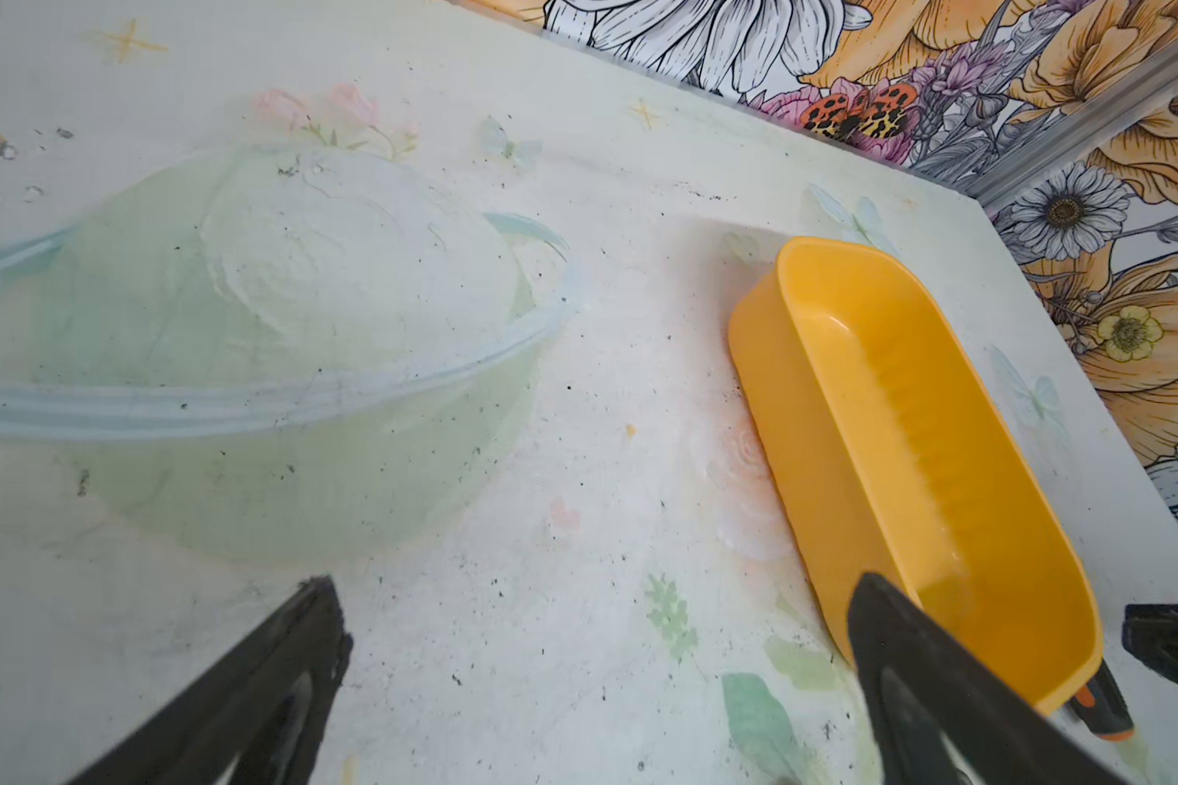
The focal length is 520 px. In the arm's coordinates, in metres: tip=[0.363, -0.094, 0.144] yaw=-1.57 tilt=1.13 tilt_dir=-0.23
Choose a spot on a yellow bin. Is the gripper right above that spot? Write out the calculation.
Yellow bin: at (911, 495)
Where the gripper would land: (437, 664)
Error right in the picture ≈ 0.316 m
Error up in the picture ≈ 0.101 m
Picture right, in the arm's axes = (cos(yaw), sin(yaw)) = (cos(-1.57), sin(-1.57)) = (0.001, -1.000)
Picture up, in the arm's axes = (-sin(yaw), cos(yaw)) = (1.000, 0.001)
Move = error right × picture right + error up × picture up = 0.316 × (0.001, -1.000) + 0.101 × (1.000, 0.001) = (0.101, -0.316) m
Goal = tip + move = (0.363, -0.094) + (0.101, -0.316) = (0.464, -0.410) m
Length of the move = √(0.101² + (-0.316)²) = 0.332 m
Lined up (within 0.02 m)? 0.332 ≥ 0.02, so no
